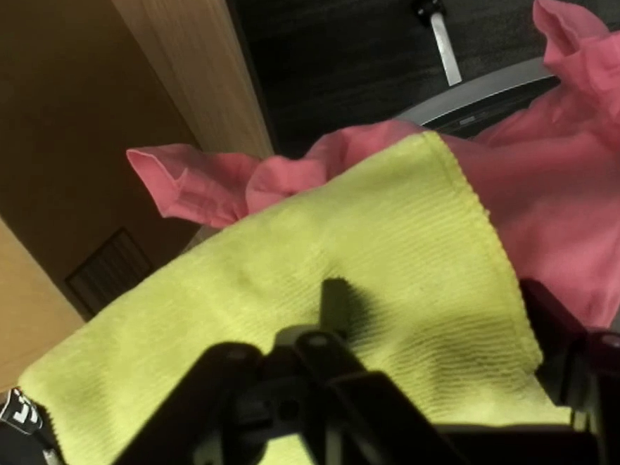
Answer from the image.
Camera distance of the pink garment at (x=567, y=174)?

roughly 176 millimeters

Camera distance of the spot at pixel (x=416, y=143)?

roughly 153 millimeters

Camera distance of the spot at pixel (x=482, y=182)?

roughly 185 millimeters

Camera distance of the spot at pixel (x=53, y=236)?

roughly 309 millimeters

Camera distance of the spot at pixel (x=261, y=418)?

roughly 114 millimeters

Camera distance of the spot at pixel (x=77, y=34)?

roughly 409 millimeters

